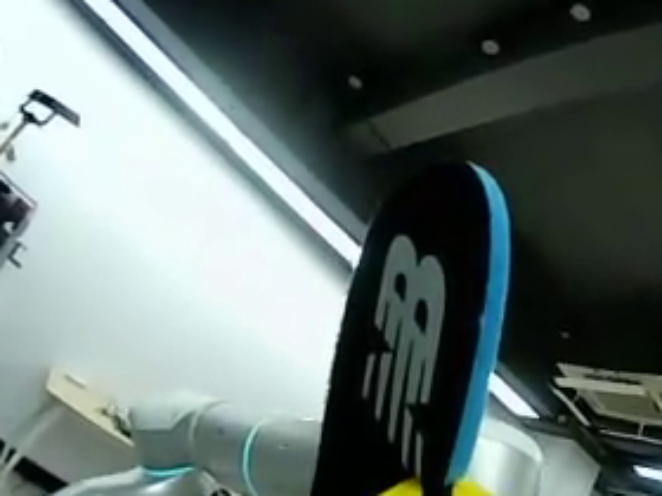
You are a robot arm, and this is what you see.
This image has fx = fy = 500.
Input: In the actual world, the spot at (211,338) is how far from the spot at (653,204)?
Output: 2.87 m
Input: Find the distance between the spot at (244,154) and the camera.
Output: 3.09 m
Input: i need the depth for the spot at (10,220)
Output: 2.24 m
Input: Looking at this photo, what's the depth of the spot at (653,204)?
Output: 2.48 m
